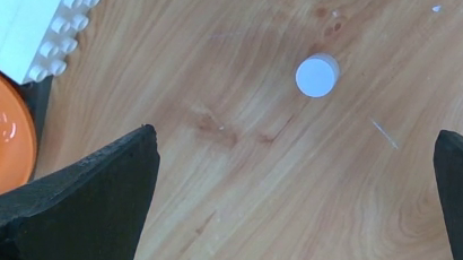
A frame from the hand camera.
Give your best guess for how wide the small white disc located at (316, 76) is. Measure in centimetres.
Around 2.2 cm

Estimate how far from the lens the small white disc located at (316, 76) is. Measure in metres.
Around 0.243 m

